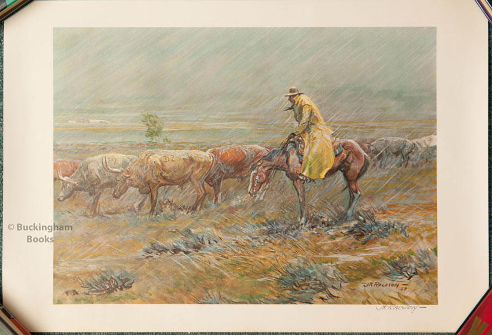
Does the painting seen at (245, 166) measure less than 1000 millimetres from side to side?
Yes
